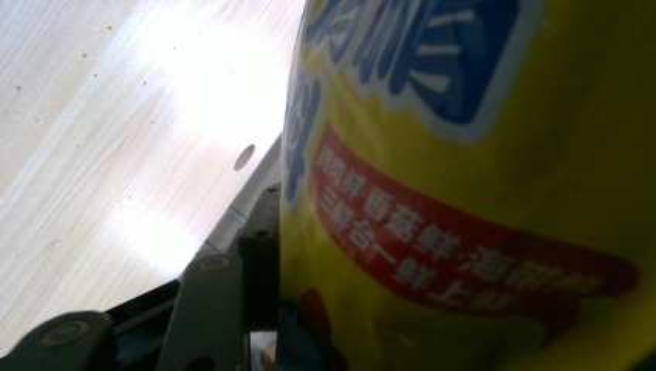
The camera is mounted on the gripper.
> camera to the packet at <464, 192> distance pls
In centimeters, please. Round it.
5 centimeters
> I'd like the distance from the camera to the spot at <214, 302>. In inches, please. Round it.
3 inches
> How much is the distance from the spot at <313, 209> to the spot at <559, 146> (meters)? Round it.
0.04 meters
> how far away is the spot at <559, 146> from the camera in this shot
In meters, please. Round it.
0.04 meters
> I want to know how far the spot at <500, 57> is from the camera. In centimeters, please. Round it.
4 centimeters
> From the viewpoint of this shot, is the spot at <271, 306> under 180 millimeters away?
yes
